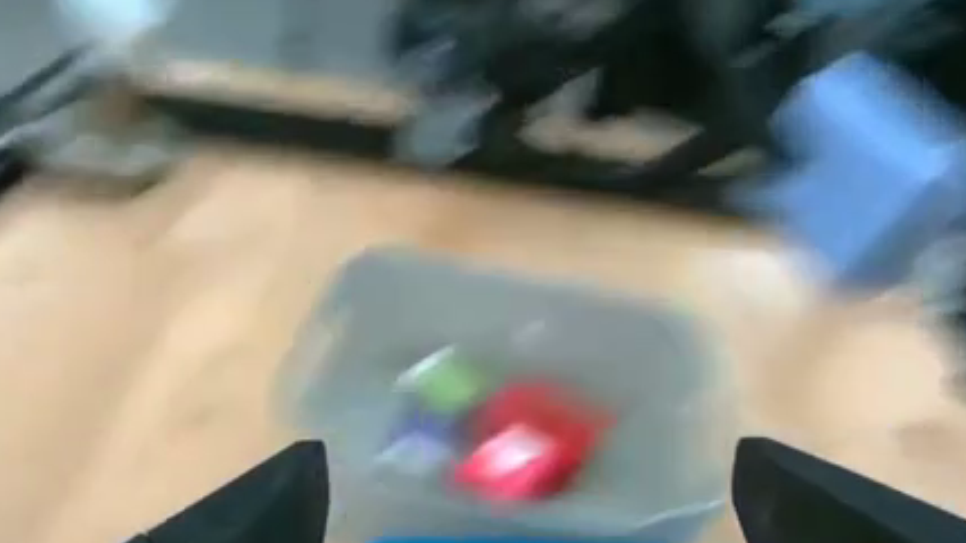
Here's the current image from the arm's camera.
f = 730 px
Is the white bin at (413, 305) found on the right side of the jaws from the camera's view?
A. Yes
B. No
B. No
How much further along its pointing direction must the tool tip go to reach the level of the white bin?
A. 241 centimeters
B. 28 centimeters
C. 117 centimeters
D. 57 centimeters
B. 28 centimeters
